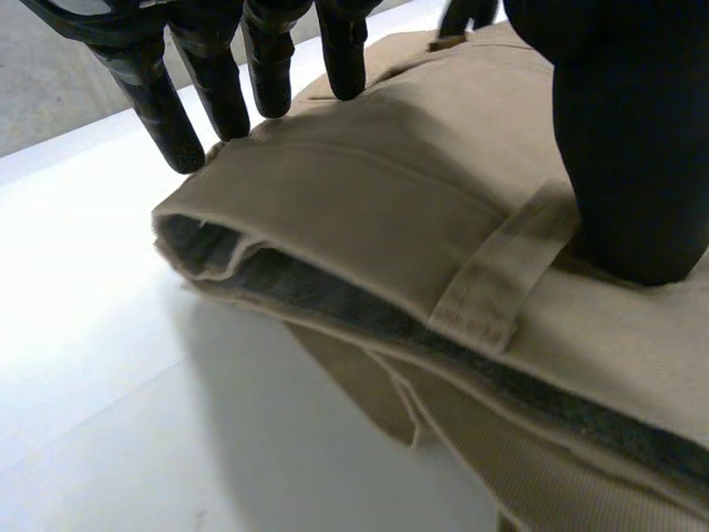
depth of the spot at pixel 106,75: 59.1 cm.
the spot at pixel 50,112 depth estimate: 57.0 cm.
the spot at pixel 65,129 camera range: 58.5 cm.
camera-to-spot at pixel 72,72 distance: 56.7 cm.
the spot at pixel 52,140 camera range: 56.7 cm.
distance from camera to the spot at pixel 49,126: 57.5 cm.
